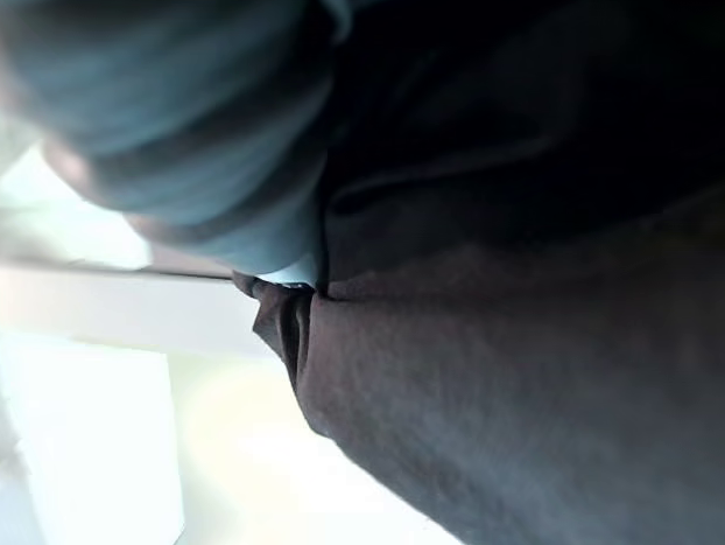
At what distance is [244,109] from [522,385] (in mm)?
68

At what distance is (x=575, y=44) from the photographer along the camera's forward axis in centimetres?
7.7

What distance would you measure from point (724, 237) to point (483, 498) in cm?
6.5

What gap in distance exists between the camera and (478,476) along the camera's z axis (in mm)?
74

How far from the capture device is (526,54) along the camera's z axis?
79 millimetres

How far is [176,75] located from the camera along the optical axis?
51mm

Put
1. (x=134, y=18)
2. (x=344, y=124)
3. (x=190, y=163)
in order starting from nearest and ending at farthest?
(x=134, y=18) < (x=190, y=163) < (x=344, y=124)

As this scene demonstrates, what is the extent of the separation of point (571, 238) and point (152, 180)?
0.260ft

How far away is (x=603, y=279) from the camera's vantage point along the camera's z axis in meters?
0.06

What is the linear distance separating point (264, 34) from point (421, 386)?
7.2 cm

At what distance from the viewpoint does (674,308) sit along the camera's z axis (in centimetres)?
4.9

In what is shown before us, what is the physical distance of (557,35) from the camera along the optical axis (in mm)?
77

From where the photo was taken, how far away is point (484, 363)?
2.67 inches

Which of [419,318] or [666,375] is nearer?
[666,375]

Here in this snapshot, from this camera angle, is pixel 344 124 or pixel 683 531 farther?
pixel 344 124

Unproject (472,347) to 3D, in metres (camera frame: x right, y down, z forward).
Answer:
(0.022, 0.015, 0.070)

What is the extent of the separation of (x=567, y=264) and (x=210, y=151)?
67 millimetres

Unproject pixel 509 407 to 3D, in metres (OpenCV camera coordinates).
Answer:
(0.027, 0.025, 0.065)

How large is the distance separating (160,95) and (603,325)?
0.08 metres

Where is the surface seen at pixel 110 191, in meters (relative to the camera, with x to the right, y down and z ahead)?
(-0.051, -0.016, 0.070)

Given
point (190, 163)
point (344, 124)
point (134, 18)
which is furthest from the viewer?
point (344, 124)

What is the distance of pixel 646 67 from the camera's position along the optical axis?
0.07 meters
